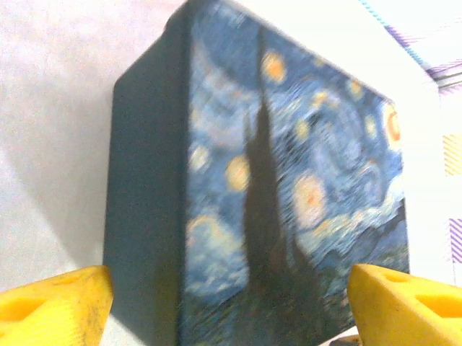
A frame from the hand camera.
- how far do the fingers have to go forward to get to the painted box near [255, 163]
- The approach depth from the fingertips to the painted box near [255, 163] is about 0.9 inches.
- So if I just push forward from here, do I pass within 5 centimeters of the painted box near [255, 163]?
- Yes
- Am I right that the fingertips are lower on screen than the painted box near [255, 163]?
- Yes.
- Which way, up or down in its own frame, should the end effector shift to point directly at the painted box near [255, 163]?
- For pointing at the painted box near [255, 163], the required vertical shift in the gripper frame is up.
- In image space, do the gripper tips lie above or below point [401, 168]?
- The gripper tips appear below point [401, 168] in the picture.
